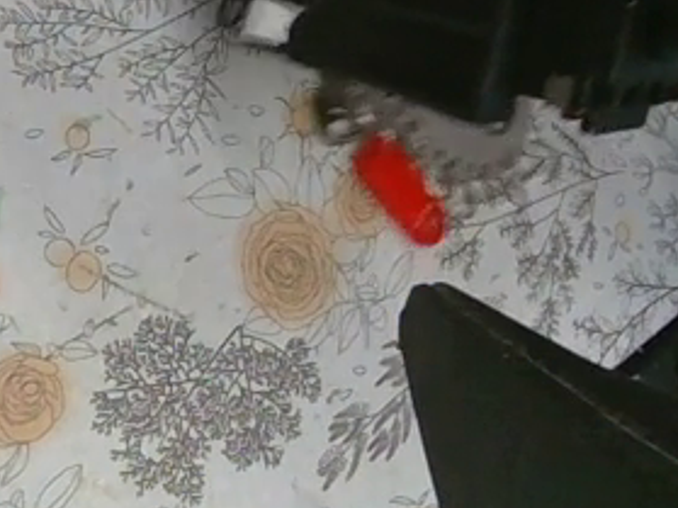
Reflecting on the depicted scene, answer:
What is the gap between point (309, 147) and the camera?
37.4 centimetres

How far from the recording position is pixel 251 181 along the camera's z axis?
14.10 inches

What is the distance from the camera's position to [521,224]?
1.434 feet

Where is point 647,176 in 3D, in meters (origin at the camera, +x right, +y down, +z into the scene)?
(0.130, -0.035, 0.488)

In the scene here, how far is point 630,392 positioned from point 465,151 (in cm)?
31.2

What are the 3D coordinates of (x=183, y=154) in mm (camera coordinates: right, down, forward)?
(-52, -33, 342)

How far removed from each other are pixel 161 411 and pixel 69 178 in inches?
3.12

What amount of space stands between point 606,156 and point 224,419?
21.6 centimetres

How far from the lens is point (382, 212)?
39.3 centimetres

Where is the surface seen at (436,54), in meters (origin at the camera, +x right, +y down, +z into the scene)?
(0.026, -0.055, 0.296)

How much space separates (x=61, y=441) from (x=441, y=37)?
16.0cm

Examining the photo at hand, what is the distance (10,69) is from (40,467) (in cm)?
12.0

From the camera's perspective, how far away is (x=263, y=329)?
358mm

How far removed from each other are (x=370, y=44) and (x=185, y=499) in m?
0.152

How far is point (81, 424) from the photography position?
31.3 centimetres

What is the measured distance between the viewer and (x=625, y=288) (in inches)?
18.65

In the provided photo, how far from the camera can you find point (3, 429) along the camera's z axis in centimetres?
29.8

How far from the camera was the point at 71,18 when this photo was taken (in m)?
0.319
